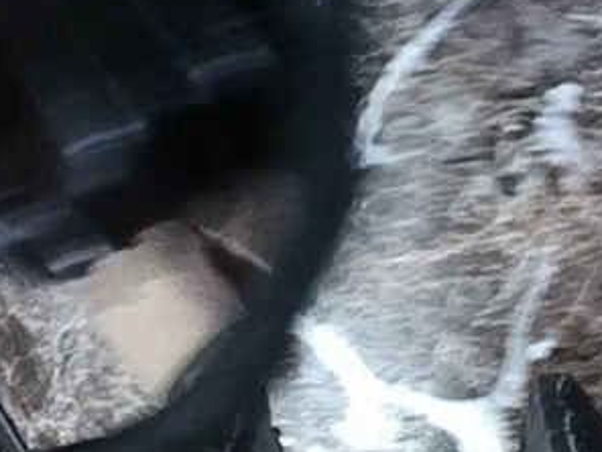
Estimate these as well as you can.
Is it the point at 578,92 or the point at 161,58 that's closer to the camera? the point at 161,58
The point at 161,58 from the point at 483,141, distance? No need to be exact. 4 inches
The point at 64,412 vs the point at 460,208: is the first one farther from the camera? yes
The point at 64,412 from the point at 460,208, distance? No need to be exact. 5 inches
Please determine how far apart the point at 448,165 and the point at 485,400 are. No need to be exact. 2 inches
